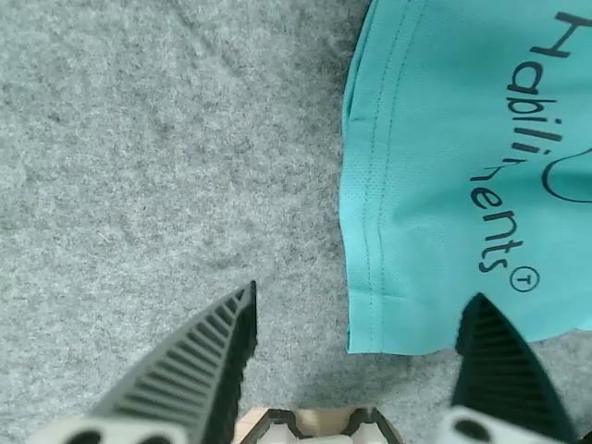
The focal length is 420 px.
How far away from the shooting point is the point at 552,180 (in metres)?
0.169

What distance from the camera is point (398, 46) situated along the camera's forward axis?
0.467ft

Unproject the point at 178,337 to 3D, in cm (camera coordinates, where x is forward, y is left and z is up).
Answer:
(10.3, 2.6, -2.9)

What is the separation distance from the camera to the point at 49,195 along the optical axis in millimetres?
169

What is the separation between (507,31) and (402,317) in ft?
0.404

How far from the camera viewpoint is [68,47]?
0.141 metres

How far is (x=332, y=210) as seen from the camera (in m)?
0.177

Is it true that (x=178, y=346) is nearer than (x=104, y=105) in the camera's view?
Yes

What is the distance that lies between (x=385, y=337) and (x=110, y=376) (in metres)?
0.137

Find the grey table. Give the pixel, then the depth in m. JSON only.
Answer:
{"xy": [139, 140], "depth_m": 0.160}

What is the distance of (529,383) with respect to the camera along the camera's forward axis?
87 mm

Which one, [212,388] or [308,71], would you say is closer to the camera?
[212,388]

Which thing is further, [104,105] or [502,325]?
[104,105]

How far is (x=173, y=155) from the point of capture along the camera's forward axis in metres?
0.163

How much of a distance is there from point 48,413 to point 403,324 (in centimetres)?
18.7

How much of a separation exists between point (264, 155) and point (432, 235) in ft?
0.252

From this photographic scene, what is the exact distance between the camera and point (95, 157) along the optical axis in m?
0.162

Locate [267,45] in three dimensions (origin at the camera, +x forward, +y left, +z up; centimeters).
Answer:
(14.2, 0.6, 5.9)
